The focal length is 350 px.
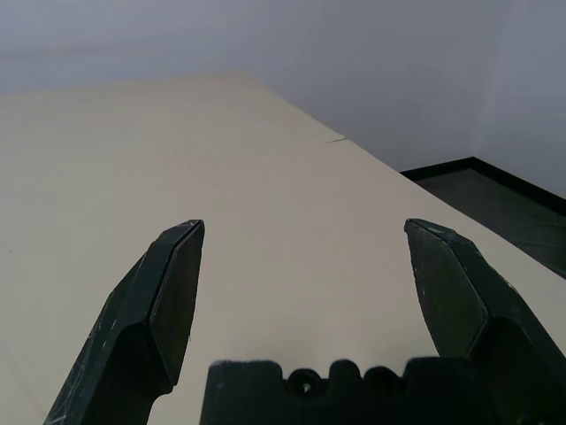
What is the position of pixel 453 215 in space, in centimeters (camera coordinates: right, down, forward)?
(16.2, 0.4, 31.9)

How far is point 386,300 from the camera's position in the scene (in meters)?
0.234

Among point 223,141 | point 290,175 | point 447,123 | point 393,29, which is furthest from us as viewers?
point 447,123

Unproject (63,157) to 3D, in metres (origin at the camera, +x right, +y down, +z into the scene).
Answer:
(-0.292, -0.073, 0.470)

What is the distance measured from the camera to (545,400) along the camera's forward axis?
0.208 feet

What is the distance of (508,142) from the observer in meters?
1.489

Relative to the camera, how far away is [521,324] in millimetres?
70

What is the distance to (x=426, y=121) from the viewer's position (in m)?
1.389

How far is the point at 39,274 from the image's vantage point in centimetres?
26.9

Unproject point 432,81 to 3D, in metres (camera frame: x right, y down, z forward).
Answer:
(0.583, -0.487, 1.303)

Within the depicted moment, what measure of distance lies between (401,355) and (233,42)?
36.84 inches

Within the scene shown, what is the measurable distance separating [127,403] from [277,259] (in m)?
0.205

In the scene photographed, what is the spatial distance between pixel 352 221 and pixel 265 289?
0.365 ft

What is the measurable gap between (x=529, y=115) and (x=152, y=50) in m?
1.433

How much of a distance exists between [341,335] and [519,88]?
63.00 inches

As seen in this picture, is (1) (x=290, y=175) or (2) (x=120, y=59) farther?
(2) (x=120, y=59)

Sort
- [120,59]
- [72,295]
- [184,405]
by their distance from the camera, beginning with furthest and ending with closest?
1. [120,59]
2. [72,295]
3. [184,405]

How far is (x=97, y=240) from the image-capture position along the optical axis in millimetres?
305

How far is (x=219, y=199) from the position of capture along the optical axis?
14.01 inches

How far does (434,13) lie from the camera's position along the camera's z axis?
115.8cm

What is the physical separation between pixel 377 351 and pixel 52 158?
473mm

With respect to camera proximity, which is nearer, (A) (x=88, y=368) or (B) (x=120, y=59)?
(A) (x=88, y=368)

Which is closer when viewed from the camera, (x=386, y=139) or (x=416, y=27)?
(x=416, y=27)
